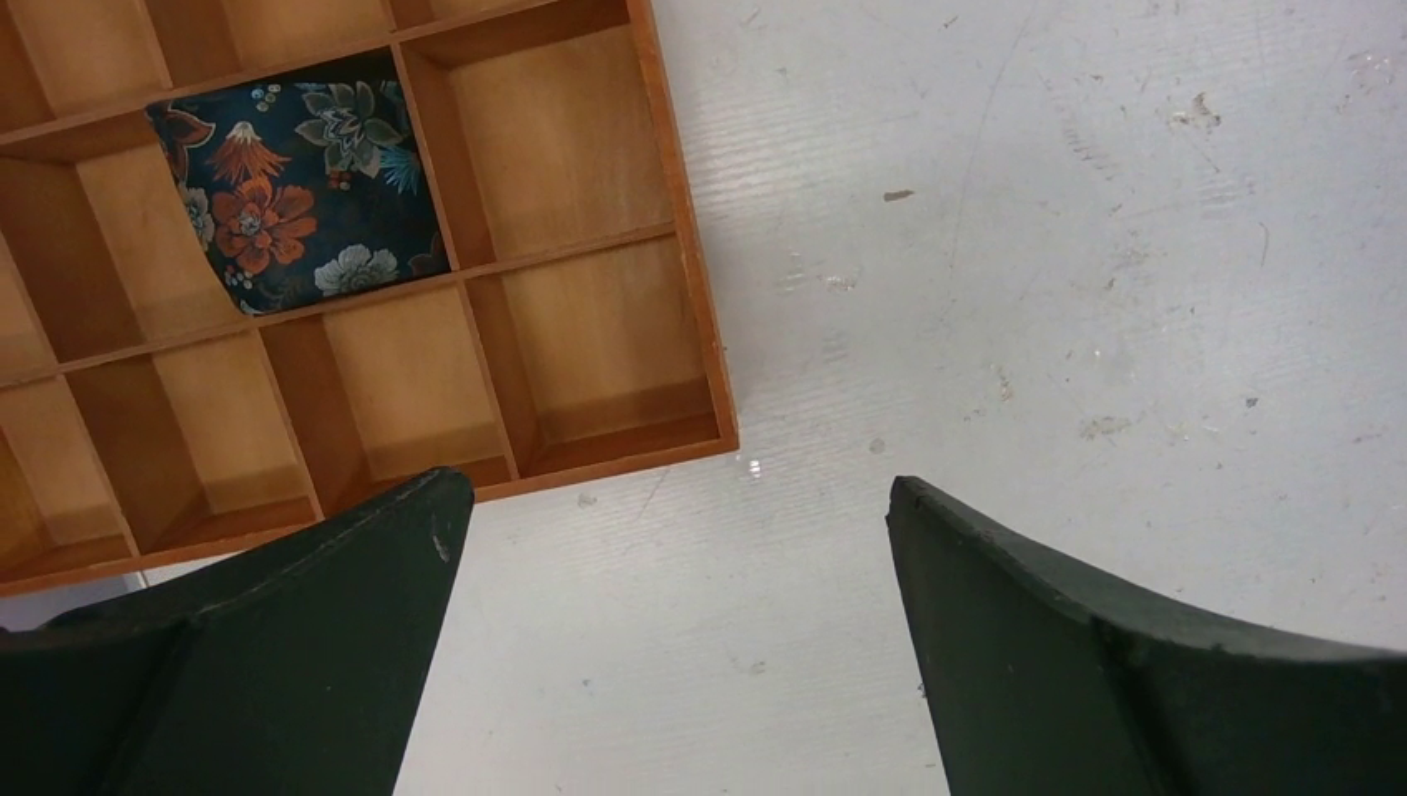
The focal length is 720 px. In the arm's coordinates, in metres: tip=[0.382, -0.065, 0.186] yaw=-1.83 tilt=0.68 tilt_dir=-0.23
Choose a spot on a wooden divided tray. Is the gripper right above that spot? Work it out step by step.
Wooden divided tray: pixel (208, 423)
Spot straight below the gripper: (699, 365)
Error right in the picture ≈ -0.230 m
Error up in the picture ≈ -0.030 m
Picture right, in the arm's axes = (cos(yaw), sin(yaw)) = (cos(-1.83), sin(-1.83)) = (-0.256, -0.967)
Picture up, in the arm's axes = (-sin(yaw), cos(yaw)) = (0.967, -0.256)
Move = error right × picture right + error up × picture up = -0.230 × (-0.256, -0.967) + (-0.030) × (0.967, -0.256) = (0.030, 0.230) m
Target = tip + move = (0.382, -0.065) + (0.030, 0.230) = (0.412, 0.165) m
Length of the move = √(0.030² + 0.230²) = 0.232 m
Lined up (within 0.02 m)? 0.232 ≥ 0.02, so no
